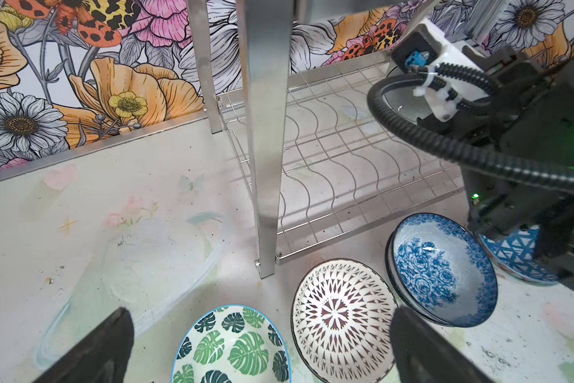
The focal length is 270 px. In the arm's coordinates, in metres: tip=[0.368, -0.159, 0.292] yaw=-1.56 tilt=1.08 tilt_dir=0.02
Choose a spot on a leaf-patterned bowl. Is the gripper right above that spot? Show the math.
Leaf-patterned bowl: pixel (231, 372)
Where the gripper would land: (265, 359)
Gap right in the picture ≈ -0.040 m
Gap up in the picture ≈ -0.012 m
Picture right, in the arm's axes = (cos(yaw), sin(yaw)) = (cos(-1.56), sin(-1.56)) = (0.011, -1.000)
Picture up, in the arm's axes = (-sin(yaw), cos(yaw)) = (1.000, 0.011)
Move = gap right * picture right + gap up * picture up = -0.040 * (0.011, -1.000) + (-0.012) * (1.000, 0.011) = (-0.012, 0.040) m
Target = tip + move = (0.368, -0.159) + (-0.012, 0.040) = (0.356, -0.119) m
Distance to move = sqrt((-0.012)^2 + 0.040^2) = 0.042 m
Lined up (within 0.02 m)? 0.042 >= 0.02, so no
